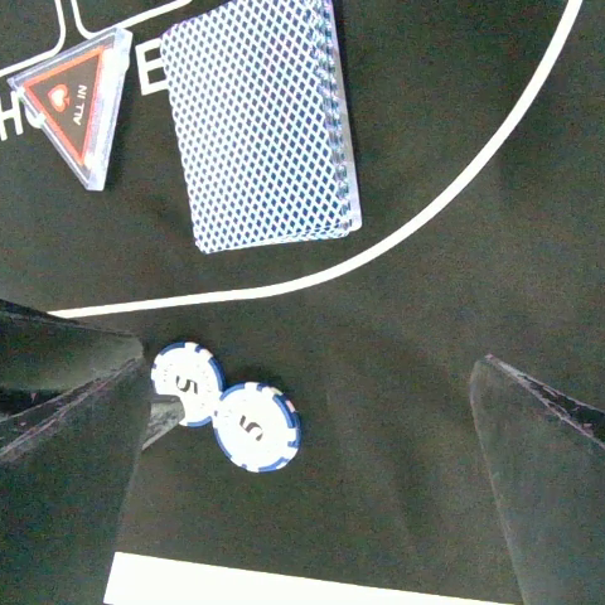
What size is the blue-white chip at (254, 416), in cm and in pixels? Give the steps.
Physical size ≈ 3.9 cm
Edges: (246, 384), (268, 470)
Apparent size = √((268 − 246)² + (470 − 384)²) = 89 px
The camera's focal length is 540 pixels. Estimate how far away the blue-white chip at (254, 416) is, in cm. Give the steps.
Depth = focal length × physical size ÷ apparent size = 540 × 3.9 ÷ 89 = 23.7 cm
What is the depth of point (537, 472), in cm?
10.4
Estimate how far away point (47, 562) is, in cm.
9.2
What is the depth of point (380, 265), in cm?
21.0
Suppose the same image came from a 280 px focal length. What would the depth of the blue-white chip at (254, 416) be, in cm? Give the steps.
Depth = focal length × physical size ÷ apparent size = 280 × 3.9 ÷ 89 = 12.3 cm
